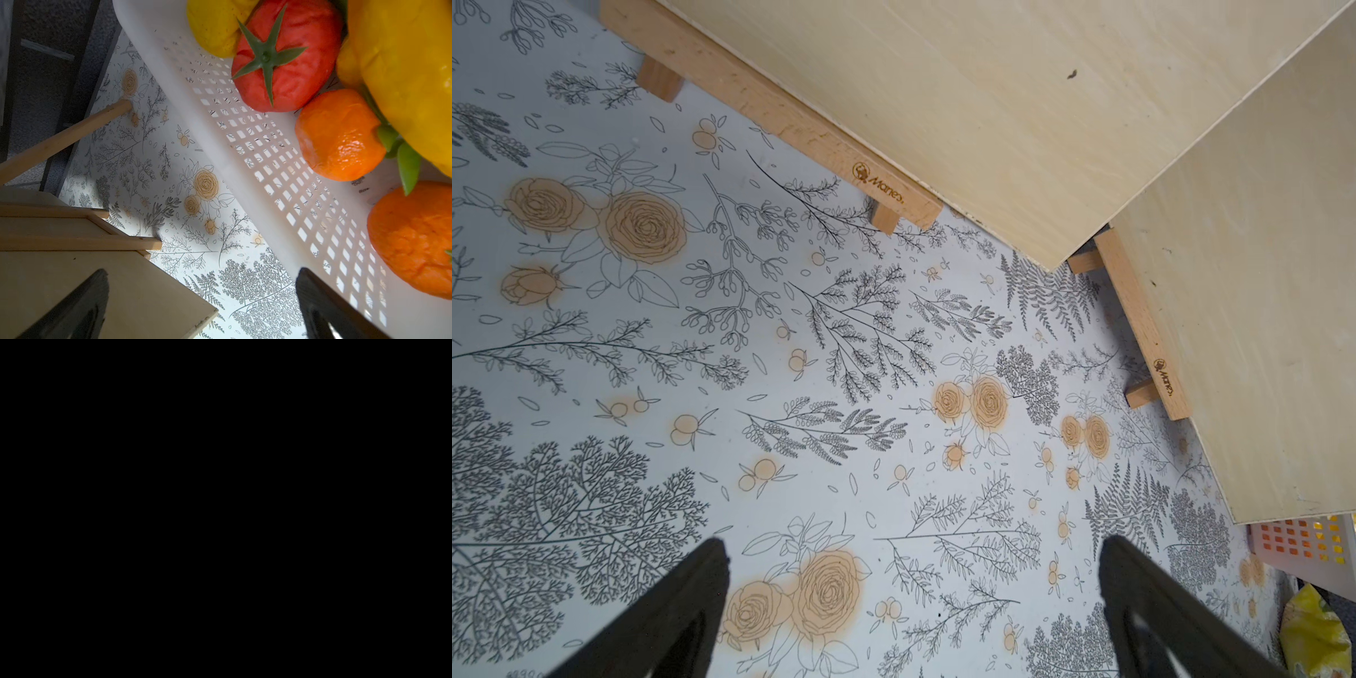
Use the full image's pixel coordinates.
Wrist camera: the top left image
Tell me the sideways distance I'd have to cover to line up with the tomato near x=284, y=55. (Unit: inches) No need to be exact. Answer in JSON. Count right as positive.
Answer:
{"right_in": 2}
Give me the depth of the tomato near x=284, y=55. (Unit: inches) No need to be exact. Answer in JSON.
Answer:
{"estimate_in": 5}
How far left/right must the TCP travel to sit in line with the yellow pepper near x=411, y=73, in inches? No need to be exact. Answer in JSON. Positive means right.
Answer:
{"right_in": 4}
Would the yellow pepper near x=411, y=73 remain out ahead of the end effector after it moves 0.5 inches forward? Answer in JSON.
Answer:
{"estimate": true}
